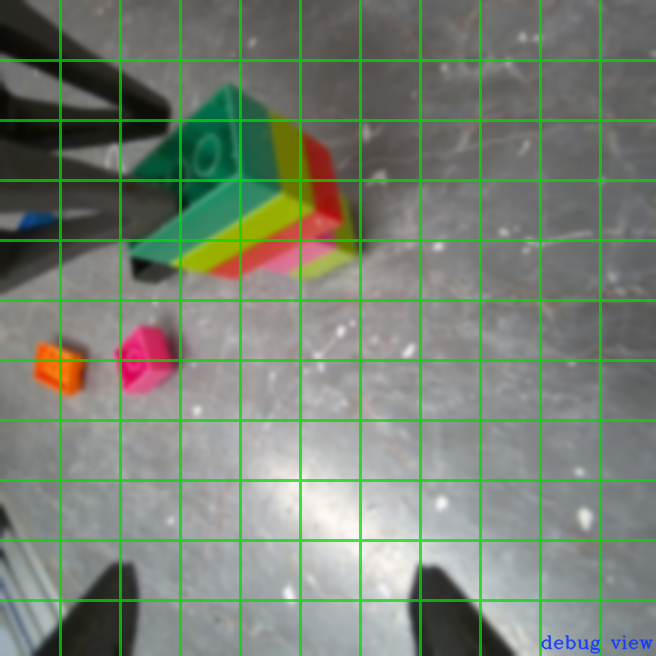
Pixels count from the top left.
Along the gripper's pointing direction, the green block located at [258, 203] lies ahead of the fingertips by 97 millimetres.
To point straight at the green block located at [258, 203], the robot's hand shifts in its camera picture up.
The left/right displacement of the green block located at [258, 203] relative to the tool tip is 10 millimetres left.
